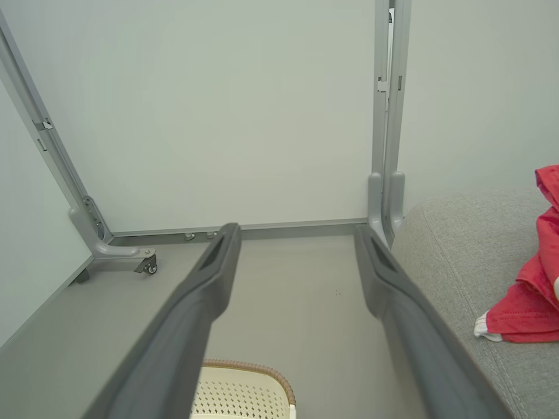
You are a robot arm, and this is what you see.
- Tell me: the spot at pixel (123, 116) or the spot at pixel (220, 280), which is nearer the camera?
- Out of the spot at pixel (123, 116) and the spot at pixel (220, 280), closest to the camera is the spot at pixel (220, 280).
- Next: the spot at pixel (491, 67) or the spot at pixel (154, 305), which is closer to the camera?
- In the comparison between the spot at pixel (491, 67) and the spot at pixel (154, 305), the closer to the camera is the spot at pixel (491, 67).
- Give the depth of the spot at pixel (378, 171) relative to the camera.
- The picture puts the spot at pixel (378, 171) at a depth of 84 centimetres.
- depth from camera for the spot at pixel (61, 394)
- In camera coordinates, the spot at pixel (61, 394) has a depth of 65 centimetres.
